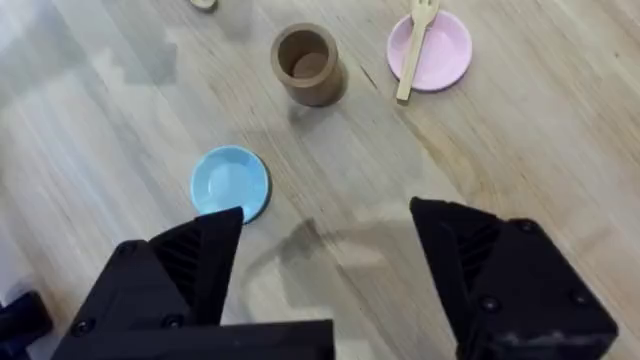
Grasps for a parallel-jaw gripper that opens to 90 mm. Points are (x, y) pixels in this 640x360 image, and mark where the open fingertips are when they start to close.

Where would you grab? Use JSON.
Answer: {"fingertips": [[269, 85], [348, 52]]}

